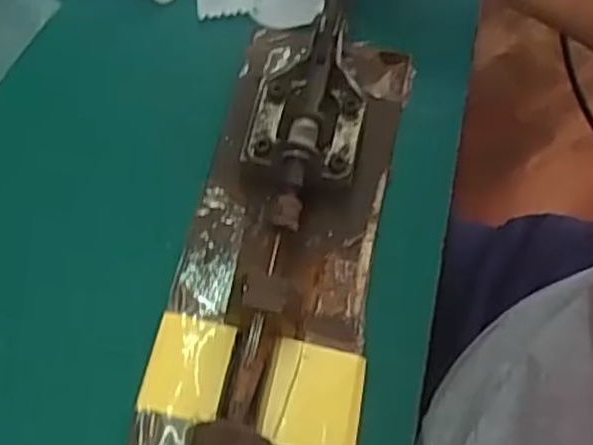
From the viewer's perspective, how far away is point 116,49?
0.43 m

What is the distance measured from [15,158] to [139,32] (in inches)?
4.26

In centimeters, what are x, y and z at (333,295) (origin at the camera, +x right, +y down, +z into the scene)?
(1.9, 3.9, 38.0)

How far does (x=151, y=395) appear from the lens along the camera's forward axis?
353 mm

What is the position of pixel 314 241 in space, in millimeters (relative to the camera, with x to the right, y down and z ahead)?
(9, 10, 392)

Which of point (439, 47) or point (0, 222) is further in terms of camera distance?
point (439, 47)

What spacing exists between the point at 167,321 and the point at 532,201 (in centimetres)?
51.4

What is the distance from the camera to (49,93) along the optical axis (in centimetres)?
41.6

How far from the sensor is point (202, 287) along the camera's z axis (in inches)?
14.83

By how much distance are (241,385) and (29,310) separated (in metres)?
0.14

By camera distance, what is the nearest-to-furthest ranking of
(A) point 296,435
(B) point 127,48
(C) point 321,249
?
1. (A) point 296,435
2. (C) point 321,249
3. (B) point 127,48

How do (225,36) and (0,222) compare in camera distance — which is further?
(225,36)

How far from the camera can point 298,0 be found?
44.9 cm

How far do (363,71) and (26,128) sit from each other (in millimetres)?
203

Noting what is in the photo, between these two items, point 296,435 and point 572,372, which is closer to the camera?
point 296,435

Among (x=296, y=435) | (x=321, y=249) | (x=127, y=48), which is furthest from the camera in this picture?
(x=127, y=48)

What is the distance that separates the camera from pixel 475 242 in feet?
2.02

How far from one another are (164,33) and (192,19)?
0.02m

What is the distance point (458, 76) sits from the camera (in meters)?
0.44

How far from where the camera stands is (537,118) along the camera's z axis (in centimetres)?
67.9

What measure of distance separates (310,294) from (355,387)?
53mm

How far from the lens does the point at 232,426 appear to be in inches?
11.97

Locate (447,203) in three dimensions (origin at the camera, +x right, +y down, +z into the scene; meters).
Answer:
(0.084, -0.011, 0.409)
